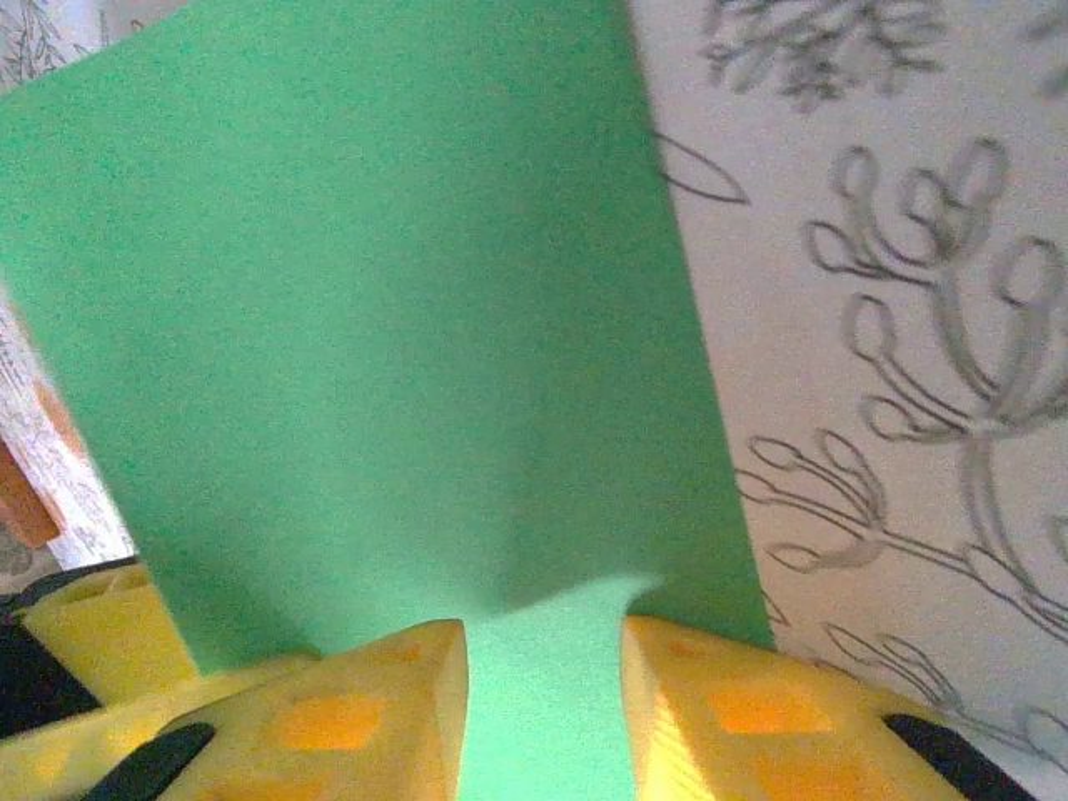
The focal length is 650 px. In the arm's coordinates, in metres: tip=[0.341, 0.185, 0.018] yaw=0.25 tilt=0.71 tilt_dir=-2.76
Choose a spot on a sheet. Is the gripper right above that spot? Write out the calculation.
Sheet: pixel (366, 302)
Going straight down, the gripper lands at: (569, 625)
Offset right in the image ≈ -0.032 m
Offset up in the image ≈ 0.045 m
Image right, in the arm's axes = (cos(yaw), sin(yaw)) = (cos(0.25), sin(0.25)) = (0.969, 0.247)
Image up, in the arm's axes = (-sin(yaw), cos(yaw)) = (-0.247, 0.969)
Move = offset right × image right + offset up × image up = -0.032 × (0.969, 0.247) + 0.045 × (-0.247, 0.969) = (-0.042, 0.036) m
New position = tip + move = (0.341, 0.185) + (-0.042, 0.036) = (0.299, 0.221) m
Length of the move = √((-0.042)² + 0.036²) = 0.055 m
Lined up (within 0.02 m)? 0.055 ≥ 0.02, so no
